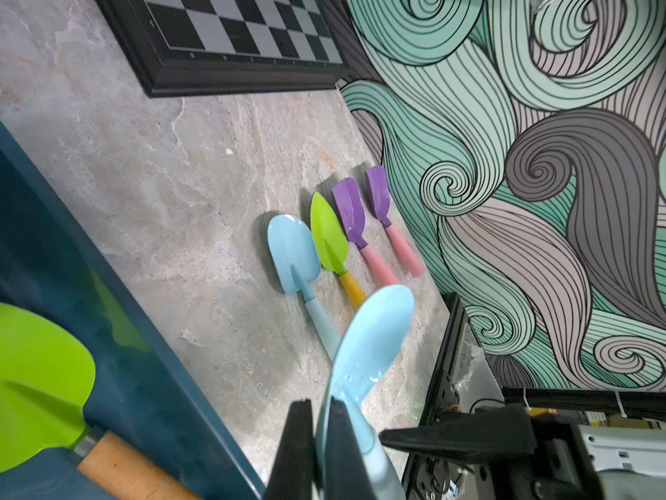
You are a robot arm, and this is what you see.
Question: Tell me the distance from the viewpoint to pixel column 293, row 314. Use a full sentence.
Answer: As far as I can tell, pixel column 293, row 314 is 31.9 centimetres from the camera.

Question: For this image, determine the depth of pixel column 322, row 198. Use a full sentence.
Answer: Seen from the camera, pixel column 322, row 198 lies at a depth of 39.0 centimetres.

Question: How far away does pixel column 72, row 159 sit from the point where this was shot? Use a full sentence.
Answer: The distance between the camera and pixel column 72, row 159 comes out to 20.1 centimetres.

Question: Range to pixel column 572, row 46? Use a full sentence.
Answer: Pixel column 572, row 46 lies at roughly 43.1 centimetres from the camera.

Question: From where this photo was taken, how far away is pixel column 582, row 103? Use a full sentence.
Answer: Along the camera's viewing axis, pixel column 582, row 103 is 45.3 centimetres out.

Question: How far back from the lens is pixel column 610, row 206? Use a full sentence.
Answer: Pixel column 610, row 206 is at a depth of 49.2 centimetres.

